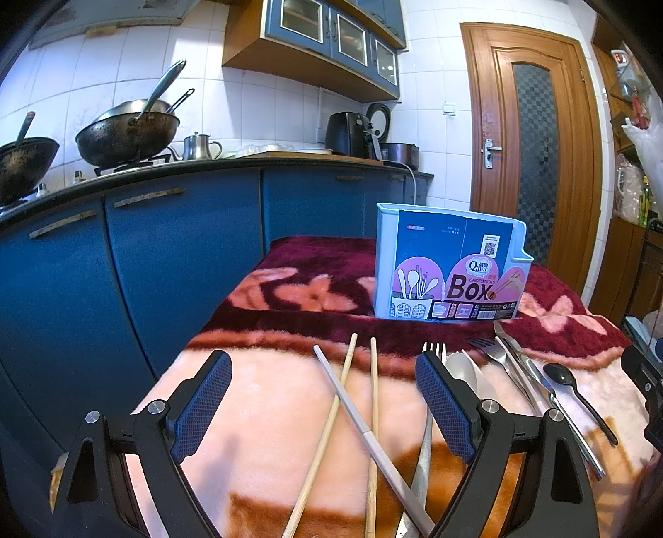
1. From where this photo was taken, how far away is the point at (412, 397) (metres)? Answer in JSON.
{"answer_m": 0.16}
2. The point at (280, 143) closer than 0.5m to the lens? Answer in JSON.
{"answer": false}
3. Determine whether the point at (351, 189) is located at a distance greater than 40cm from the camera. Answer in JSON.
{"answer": true}
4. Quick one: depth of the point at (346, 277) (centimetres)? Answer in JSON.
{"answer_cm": 36}
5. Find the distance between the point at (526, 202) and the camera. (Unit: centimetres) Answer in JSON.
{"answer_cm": 107}
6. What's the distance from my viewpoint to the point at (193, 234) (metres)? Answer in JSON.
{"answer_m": 0.49}
